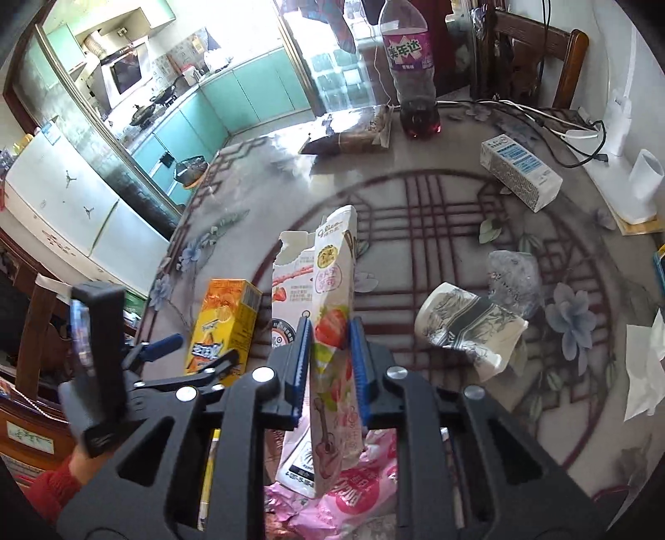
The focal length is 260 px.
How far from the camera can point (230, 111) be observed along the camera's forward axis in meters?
2.250

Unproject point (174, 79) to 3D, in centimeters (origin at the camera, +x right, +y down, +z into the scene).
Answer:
(-190.4, -219.4, 207.9)

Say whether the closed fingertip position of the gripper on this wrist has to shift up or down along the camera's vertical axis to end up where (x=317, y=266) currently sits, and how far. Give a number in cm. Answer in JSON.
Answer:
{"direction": "up", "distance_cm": 3.3}

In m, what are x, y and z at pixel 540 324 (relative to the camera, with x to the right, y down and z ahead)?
(0.200, 0.061, 0.178)

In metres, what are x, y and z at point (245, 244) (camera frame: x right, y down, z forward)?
(-0.121, -0.022, 0.350)

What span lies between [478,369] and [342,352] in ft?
0.370

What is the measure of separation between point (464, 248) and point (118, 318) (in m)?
0.306

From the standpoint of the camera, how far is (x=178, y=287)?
355 mm

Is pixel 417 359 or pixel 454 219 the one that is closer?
pixel 417 359

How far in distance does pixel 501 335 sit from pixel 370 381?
0.155m

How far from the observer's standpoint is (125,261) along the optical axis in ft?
4.316

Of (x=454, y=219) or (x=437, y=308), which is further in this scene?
(x=454, y=219)

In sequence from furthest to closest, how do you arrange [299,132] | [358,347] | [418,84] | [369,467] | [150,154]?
[150,154]
[299,132]
[418,84]
[369,467]
[358,347]

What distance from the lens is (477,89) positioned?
63.2cm

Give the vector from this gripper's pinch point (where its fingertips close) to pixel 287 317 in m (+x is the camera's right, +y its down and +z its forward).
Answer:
(-0.028, 0.000, 0.027)

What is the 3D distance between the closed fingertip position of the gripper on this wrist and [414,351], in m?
0.120

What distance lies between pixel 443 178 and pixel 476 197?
0.054 metres

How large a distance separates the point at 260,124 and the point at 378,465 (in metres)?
2.891

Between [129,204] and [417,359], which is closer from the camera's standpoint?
[417,359]

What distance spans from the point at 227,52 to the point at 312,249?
305.7 cm

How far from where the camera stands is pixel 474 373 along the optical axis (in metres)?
0.182

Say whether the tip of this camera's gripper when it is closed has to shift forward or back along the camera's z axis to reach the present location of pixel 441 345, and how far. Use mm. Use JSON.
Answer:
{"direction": "forward", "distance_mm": 38}

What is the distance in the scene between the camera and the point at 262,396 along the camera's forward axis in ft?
0.234

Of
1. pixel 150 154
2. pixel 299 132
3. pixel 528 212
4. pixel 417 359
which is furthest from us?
pixel 150 154

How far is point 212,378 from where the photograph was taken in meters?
0.167

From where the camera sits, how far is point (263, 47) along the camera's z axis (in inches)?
70.54

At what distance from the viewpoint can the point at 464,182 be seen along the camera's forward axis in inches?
11.42
